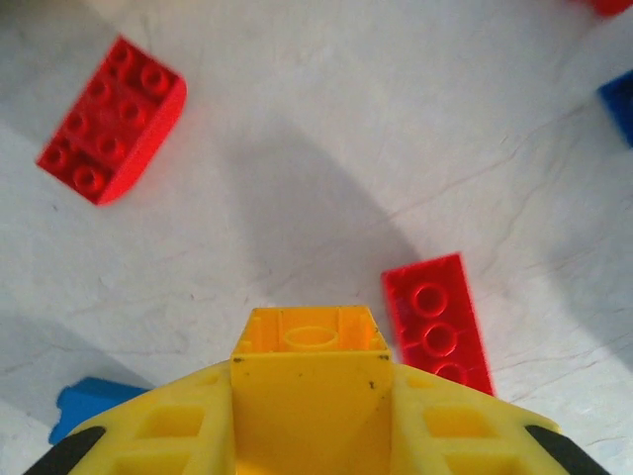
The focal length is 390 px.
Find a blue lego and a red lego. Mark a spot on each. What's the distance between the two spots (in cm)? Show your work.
Blue lego: at (84, 400), depth ≈ 16.1 cm
Red lego: at (129, 108), depth ≈ 15.4 cm
Offset across the image ≈ 12.2 cm
Depth offset = 16.1 − 15.4 = 0.7 cm
Distance = √(offset across the image² + depth offset²) = √(12.2² + 0.7²) = 12.2 cm
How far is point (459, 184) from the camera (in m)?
0.174
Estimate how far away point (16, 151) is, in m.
0.176
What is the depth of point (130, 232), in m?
0.176
